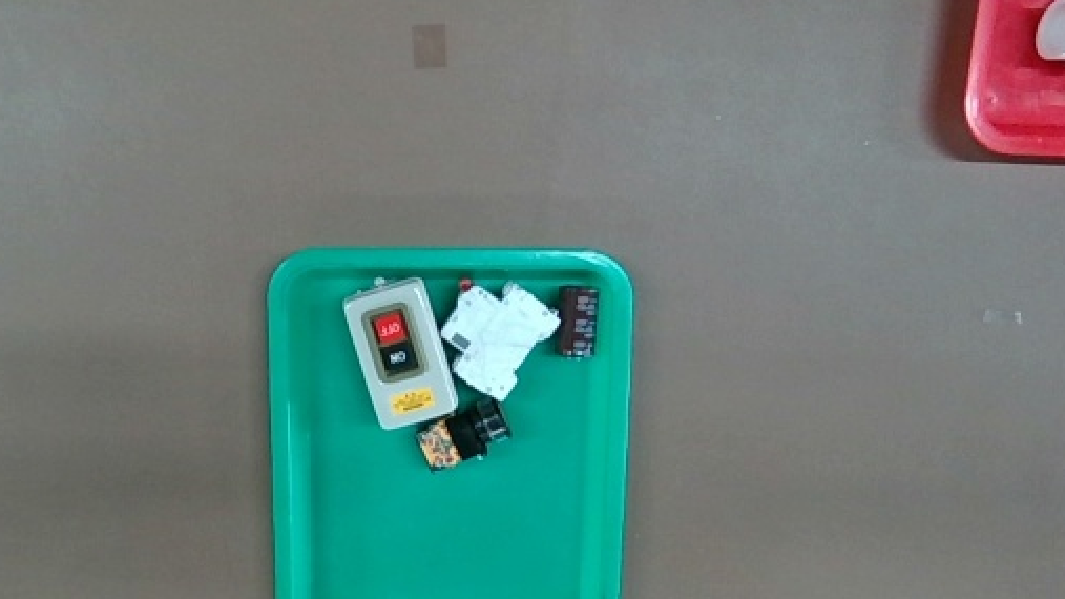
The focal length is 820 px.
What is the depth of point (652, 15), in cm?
57.6
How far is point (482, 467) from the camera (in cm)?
63.5
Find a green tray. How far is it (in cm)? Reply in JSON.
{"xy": [475, 568], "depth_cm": 65.0}
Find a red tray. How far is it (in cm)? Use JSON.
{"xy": [1021, 104], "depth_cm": 58.5}
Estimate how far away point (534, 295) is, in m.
0.600
